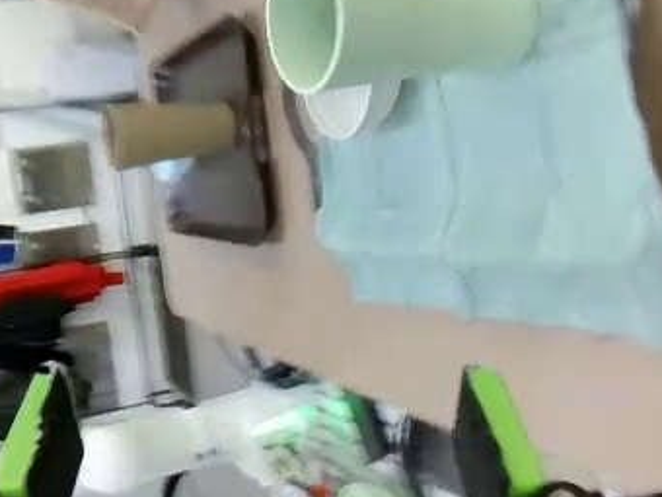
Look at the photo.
The depth at the spot at (571, 287) is 45.2 cm.
Looking through the camera, the spot at (156, 490) is about 440.3 cm away.
The distance from the spot at (156, 273) to the spot at (474, 431) is 463.1 cm.
In camera coordinates, the spot at (20, 252) has a depth of 422.8 cm.
Measured from the camera, the closer of the spot at (172, 466) and the spot at (474, 431) is the spot at (474, 431).
